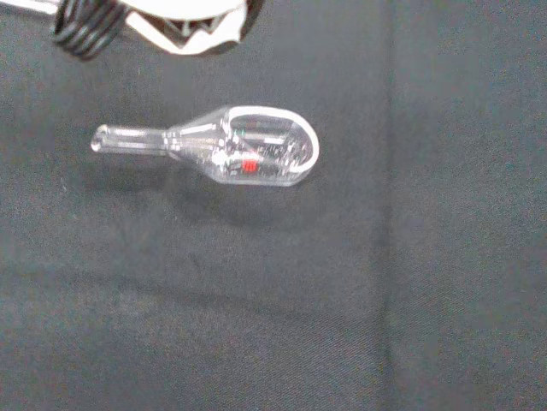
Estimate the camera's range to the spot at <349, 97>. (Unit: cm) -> 29.0
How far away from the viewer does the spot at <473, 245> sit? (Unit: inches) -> 10.1
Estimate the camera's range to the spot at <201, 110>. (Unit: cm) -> 27.5
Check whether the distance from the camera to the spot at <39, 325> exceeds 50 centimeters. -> no
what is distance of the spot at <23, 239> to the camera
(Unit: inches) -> 9.2
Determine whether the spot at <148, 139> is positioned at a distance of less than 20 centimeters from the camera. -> no
